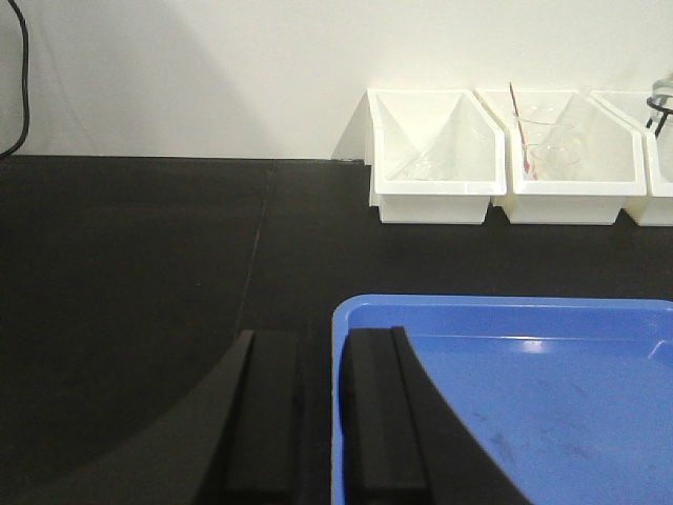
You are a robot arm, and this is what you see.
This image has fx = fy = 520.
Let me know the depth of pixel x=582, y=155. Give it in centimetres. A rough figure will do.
71
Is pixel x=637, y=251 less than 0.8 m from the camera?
Yes.
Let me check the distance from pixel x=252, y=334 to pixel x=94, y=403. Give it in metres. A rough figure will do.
0.36
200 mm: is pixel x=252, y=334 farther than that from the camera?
No.
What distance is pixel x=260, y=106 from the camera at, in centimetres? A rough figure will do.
77
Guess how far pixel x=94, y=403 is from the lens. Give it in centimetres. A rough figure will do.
41
